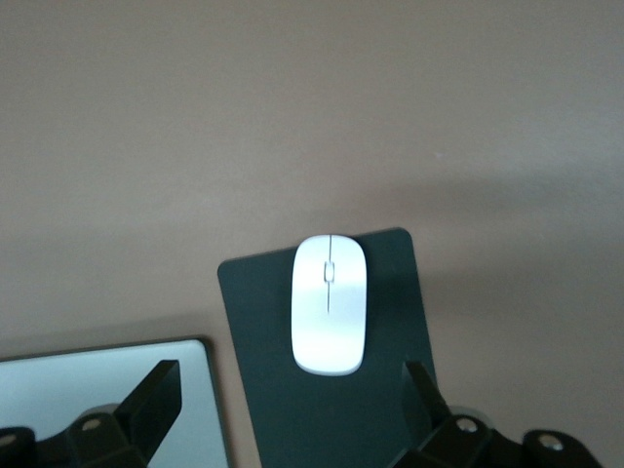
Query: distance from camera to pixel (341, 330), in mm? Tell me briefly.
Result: The camera sees pixel (341, 330) at a depth of 295 mm.
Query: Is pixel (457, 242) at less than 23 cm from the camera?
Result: No.
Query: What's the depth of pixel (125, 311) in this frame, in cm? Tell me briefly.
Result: The distance from the camera to pixel (125, 311) is 33.2 cm.
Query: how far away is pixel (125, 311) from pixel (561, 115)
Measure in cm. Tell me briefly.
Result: The distance from pixel (561, 115) to pixel (125, 311) is 39.1 cm.
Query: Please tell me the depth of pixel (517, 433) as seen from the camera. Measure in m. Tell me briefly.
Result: In this image, the depth of pixel (517, 433) is roughly 0.309 m.
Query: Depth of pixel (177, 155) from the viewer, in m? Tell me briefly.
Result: Pixel (177, 155) sits 0.315 m from the camera.
